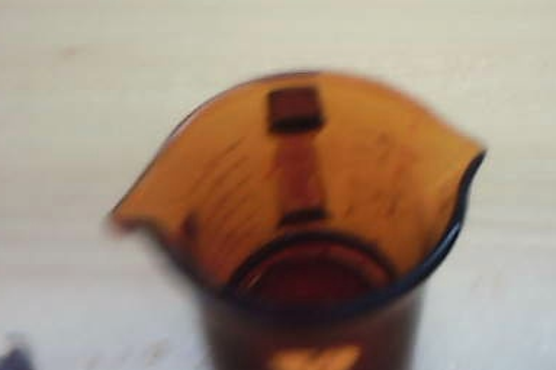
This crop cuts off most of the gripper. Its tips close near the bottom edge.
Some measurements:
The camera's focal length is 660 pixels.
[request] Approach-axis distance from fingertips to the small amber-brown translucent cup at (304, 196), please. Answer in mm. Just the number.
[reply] 64
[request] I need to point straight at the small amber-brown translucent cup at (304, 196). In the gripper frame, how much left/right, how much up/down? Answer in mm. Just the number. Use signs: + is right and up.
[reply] [-7, -24]
